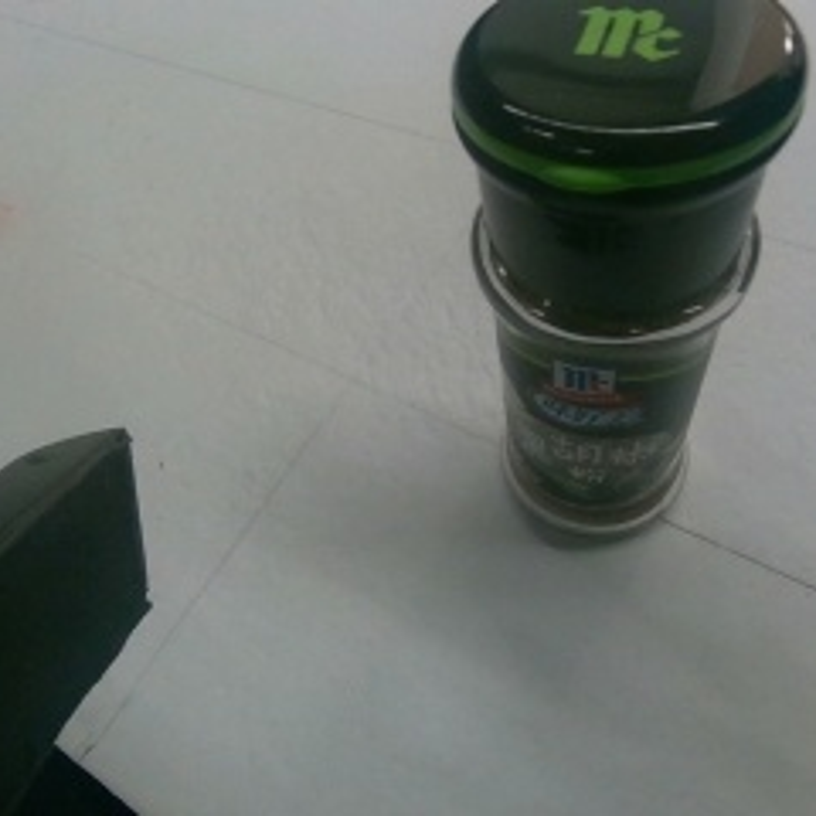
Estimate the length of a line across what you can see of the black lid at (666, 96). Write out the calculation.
Physical span: about 3.8 cm
Opposite edges: (457, 96), (800, 96)
Span in the image = 800 - 457 = 343 px
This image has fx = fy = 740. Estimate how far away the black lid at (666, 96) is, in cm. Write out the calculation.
Depth = focal length * physical span / span in the image = 740 * 3.8 / 343 = 8.2 cm
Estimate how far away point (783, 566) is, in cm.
16.2
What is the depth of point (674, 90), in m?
0.080
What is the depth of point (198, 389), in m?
0.207
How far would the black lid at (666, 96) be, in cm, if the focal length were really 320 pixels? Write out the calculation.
Depth = focal length * physical span / span in the image = 320 * 3.8 / 343 = 3.5 cm
